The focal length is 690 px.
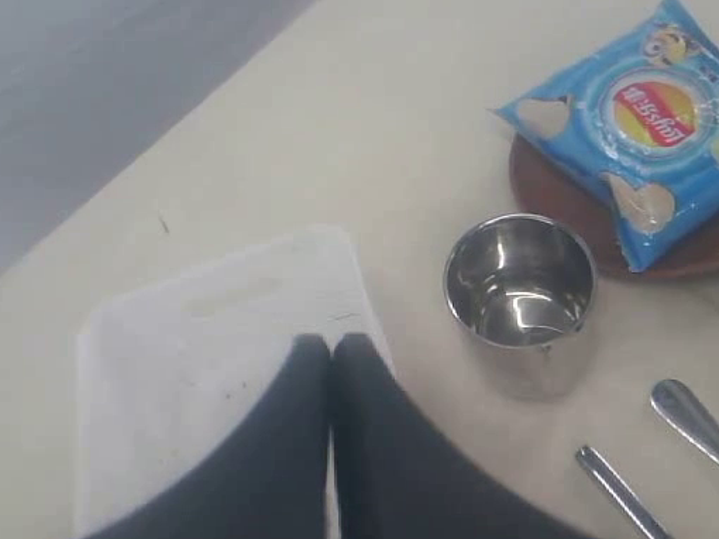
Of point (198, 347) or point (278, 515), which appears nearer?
point (278, 515)

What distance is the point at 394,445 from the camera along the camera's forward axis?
3.21 inches

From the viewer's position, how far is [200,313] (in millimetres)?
392

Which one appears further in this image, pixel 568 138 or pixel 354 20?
pixel 354 20

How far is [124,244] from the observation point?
498 millimetres

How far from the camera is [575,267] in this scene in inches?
12.75

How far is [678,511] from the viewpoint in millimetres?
324

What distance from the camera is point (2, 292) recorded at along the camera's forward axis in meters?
0.513

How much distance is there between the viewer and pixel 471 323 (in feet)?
1.169

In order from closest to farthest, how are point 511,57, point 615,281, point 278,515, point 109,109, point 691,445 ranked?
point 278,515
point 691,445
point 615,281
point 511,57
point 109,109

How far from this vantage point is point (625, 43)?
1.301 ft

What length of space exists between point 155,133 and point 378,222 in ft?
0.877

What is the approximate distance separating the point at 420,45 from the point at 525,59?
7.9 cm

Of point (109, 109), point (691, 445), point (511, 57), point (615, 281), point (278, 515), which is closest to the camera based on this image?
point (278, 515)

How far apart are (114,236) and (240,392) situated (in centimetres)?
17.7

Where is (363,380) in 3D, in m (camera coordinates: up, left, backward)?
(-0.015, 0.000, -0.099)

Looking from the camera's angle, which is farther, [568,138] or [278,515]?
[568,138]

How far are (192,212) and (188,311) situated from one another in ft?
0.414

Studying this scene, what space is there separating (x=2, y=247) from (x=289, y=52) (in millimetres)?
292

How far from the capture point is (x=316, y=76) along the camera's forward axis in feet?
1.709

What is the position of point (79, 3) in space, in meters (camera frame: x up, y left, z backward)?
(0.198, 0.208, -0.500)

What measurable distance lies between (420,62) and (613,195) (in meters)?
0.198

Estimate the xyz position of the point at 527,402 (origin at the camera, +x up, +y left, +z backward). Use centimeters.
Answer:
(-6.7, -8.5, -36.5)
